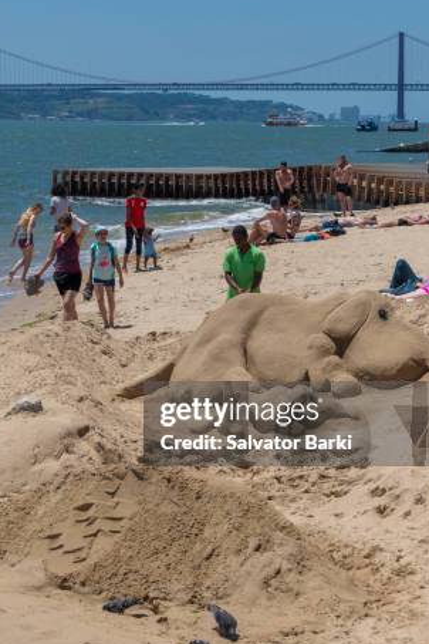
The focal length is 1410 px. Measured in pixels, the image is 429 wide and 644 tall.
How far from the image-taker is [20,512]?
8285 millimetres

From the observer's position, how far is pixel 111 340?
13407 mm

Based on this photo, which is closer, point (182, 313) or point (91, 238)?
point (182, 313)

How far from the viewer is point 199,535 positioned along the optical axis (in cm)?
775

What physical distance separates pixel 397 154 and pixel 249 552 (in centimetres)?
7247

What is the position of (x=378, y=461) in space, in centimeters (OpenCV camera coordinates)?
(108, 92, 931)

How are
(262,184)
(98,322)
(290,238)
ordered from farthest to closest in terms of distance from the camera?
(262,184), (290,238), (98,322)

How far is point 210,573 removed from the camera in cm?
757

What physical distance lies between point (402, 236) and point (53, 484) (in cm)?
1460

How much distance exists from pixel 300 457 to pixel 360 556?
1.86 metres

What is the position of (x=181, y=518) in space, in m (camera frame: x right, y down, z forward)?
(-0.18, 1.08, 7.82)

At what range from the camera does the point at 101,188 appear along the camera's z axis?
48245mm

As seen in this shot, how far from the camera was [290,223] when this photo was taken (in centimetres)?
2389

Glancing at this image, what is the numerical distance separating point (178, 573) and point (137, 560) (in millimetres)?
249

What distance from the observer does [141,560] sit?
7.67m

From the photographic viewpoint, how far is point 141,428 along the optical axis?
421 inches

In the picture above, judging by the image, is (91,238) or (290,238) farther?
(91,238)

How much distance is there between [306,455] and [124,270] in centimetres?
1144

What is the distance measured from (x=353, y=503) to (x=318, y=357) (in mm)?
2063

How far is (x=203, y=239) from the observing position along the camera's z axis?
28805 millimetres

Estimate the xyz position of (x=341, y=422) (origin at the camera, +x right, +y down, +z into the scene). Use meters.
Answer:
(0.90, 0.71, 10.01)

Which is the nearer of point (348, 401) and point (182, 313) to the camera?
point (348, 401)

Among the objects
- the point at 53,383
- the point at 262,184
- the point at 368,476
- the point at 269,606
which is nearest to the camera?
the point at 269,606
